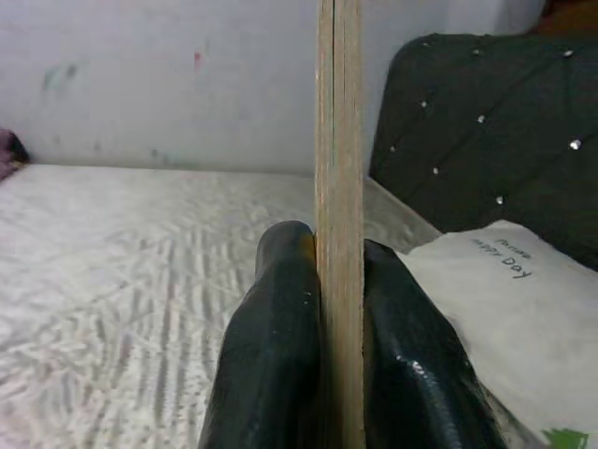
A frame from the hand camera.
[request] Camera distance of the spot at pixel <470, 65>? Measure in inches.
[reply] It's 41.2 inches away.
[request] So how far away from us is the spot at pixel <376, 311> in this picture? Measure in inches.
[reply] Roughly 2.5 inches.
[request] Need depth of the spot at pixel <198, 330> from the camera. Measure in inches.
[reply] 25.9 inches, roughly.
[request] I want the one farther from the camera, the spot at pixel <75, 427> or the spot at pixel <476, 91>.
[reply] The spot at pixel <476, 91>, I'd say.
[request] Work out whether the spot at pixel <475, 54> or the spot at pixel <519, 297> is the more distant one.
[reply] It would be the spot at pixel <475, 54>.
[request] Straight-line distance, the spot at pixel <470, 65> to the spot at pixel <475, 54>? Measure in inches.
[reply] It comes to 1.2 inches.
